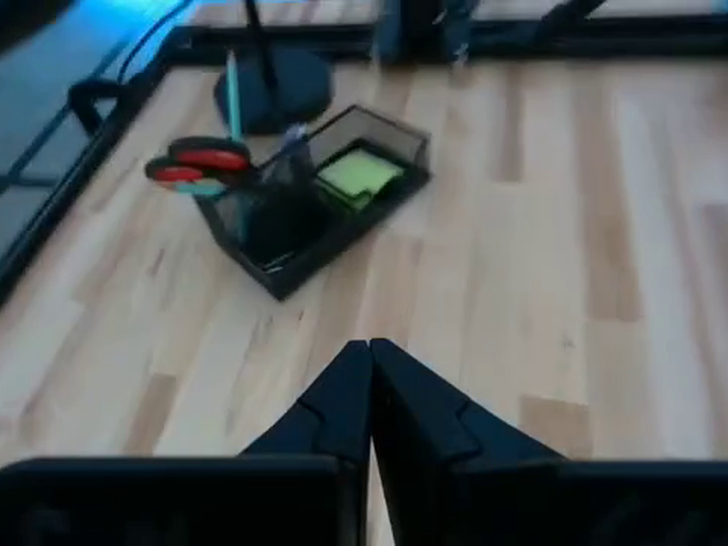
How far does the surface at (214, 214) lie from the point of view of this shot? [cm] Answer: Close to 44.3 centimeters.
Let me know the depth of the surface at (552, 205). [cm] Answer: Around 48.4 centimeters.
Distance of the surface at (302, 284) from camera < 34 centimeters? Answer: no
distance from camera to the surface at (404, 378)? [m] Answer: 0.085 meters.
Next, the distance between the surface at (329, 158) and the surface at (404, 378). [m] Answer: Estimated: 0.486 meters.
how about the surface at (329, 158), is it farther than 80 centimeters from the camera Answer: no
